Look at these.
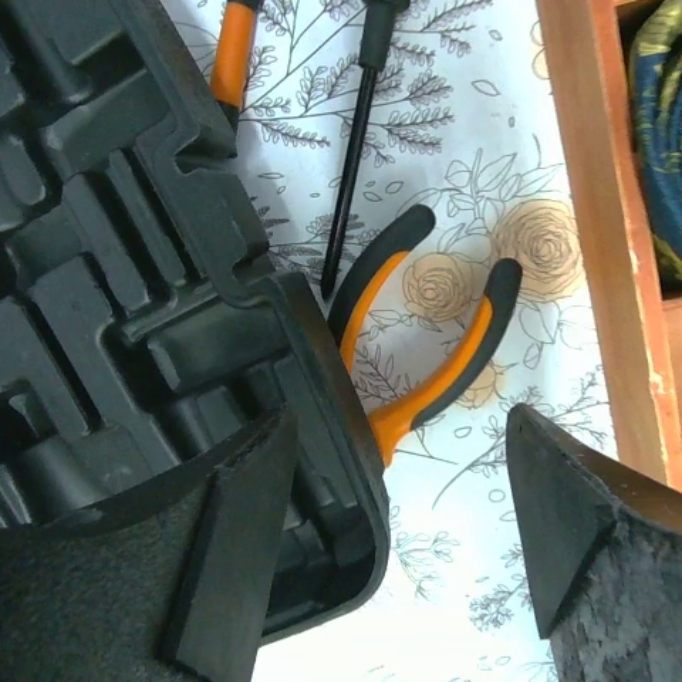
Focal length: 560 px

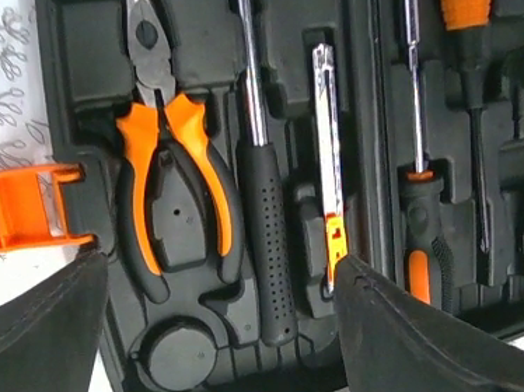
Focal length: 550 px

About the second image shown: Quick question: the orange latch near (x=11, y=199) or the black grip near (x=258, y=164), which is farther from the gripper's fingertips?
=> orange latch
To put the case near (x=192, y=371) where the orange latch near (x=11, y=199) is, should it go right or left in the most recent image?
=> left
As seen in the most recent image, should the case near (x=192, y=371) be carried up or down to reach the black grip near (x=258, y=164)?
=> up
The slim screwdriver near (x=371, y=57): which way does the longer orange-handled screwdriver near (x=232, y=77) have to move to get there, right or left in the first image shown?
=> right
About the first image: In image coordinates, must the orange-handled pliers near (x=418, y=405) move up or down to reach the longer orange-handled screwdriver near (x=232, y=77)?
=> up
